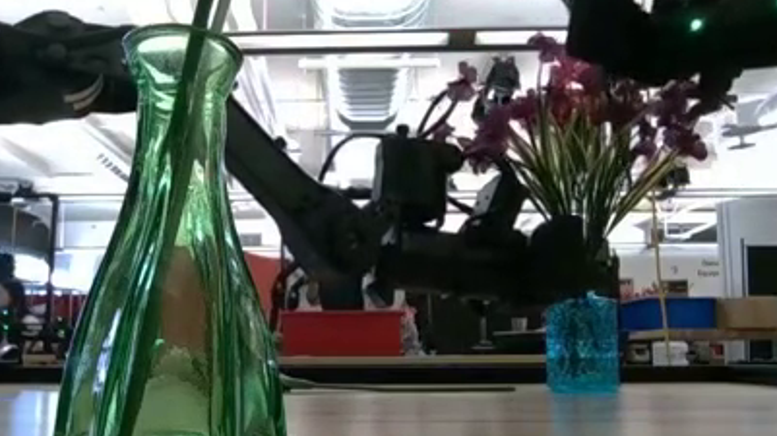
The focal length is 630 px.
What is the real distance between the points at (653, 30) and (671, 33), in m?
0.017
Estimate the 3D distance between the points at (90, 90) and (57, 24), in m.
0.050
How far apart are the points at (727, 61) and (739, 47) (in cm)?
1.7
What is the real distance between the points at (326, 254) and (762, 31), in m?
0.335
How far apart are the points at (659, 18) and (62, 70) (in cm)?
44.7
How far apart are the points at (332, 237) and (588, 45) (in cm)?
23.9
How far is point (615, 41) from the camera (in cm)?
47.8
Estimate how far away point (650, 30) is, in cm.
49.5
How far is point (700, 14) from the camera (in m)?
0.460
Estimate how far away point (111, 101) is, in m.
0.520
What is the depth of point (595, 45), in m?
0.474
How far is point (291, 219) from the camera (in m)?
0.499
